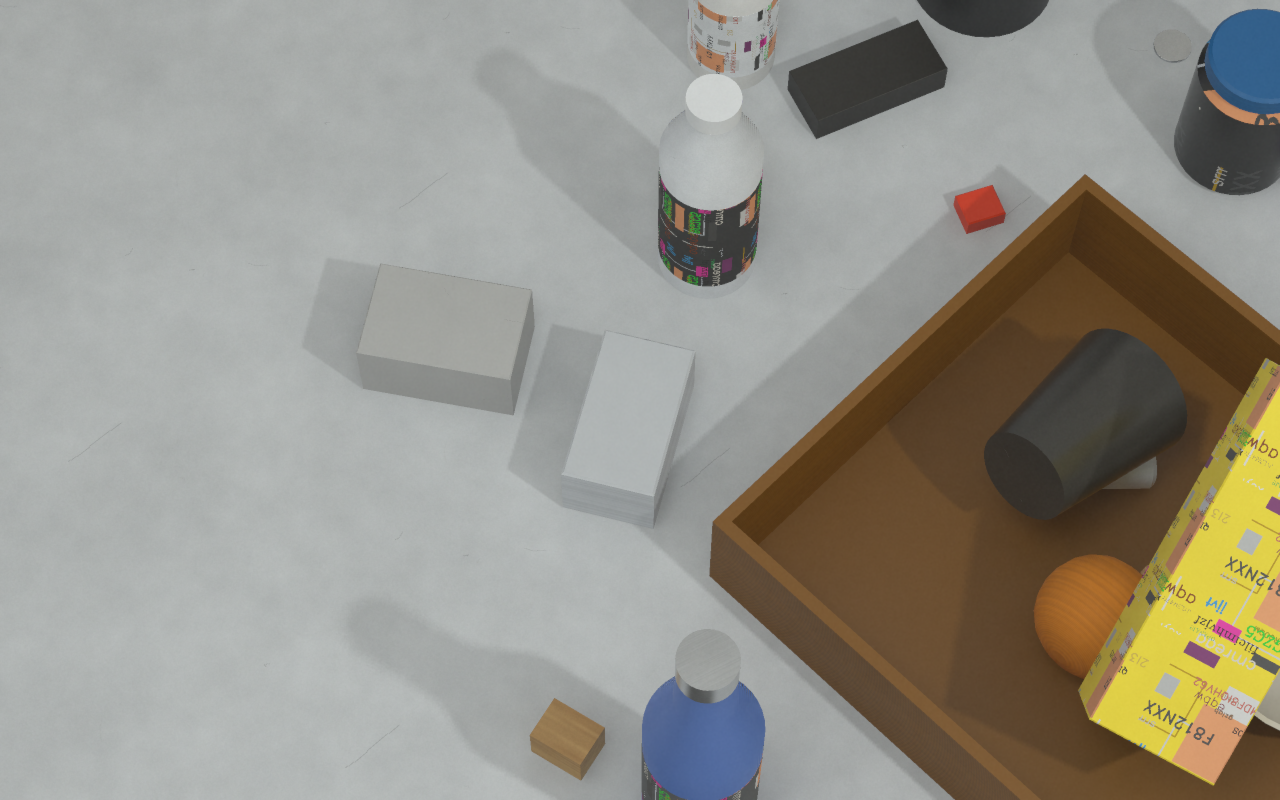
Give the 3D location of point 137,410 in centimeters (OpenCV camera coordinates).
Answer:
(-28.5, 0.6, 157.8)

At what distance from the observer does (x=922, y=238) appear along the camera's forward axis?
64.08 inches

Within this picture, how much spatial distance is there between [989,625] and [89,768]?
49.2cm

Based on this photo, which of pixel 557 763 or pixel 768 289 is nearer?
pixel 557 763

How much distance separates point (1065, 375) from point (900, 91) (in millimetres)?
252

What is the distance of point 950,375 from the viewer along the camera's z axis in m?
1.58

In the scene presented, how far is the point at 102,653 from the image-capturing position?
151.4 centimetres

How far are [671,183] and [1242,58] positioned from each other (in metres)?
0.33

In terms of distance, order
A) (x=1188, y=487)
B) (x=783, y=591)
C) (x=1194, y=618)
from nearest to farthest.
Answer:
(x=1194, y=618)
(x=783, y=591)
(x=1188, y=487)

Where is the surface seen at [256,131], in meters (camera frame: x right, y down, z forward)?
(-0.229, -0.160, 1.659)

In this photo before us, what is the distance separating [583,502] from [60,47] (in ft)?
1.46

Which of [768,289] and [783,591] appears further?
[768,289]

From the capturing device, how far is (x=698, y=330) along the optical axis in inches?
63.03

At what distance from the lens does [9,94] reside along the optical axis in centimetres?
167.1

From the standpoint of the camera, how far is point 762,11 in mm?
1605

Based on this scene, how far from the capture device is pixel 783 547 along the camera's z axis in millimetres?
1538

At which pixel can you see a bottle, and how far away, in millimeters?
(703, 727), 1303 millimeters

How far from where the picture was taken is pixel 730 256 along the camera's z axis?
5.151 ft
